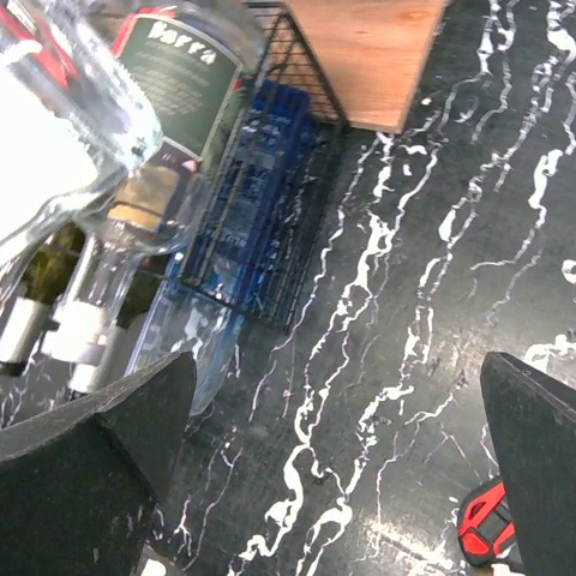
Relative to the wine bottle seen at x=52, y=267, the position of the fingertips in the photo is lower.
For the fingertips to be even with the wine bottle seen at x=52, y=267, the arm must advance 23.4 centimetres.
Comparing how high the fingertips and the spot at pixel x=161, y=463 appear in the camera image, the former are higher.
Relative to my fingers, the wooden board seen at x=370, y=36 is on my right.
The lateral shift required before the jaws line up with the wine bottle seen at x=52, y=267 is 25.4 centimetres left.
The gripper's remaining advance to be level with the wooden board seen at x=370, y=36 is 41.2 centimetres.
